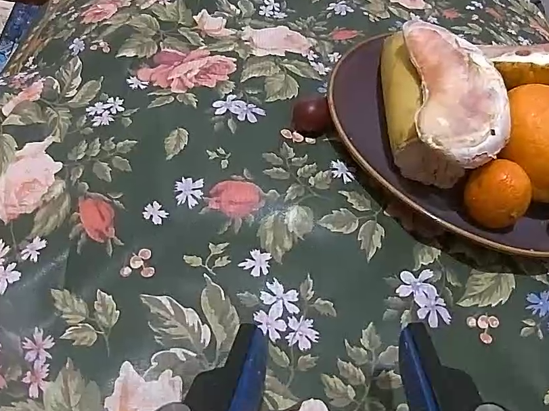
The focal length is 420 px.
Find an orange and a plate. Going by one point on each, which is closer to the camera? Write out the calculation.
Orange: at (497, 195), depth ≈ 17.8 cm
Plate: at (354, 94), depth ≈ 22.9 cm
Comparison: 17.8 < 22.9
Closer: orange
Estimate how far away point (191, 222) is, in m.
0.17
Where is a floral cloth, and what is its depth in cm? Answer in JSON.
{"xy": [76, 232], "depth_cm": 14.5}
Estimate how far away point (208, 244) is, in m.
0.16
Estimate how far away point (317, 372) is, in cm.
14.5
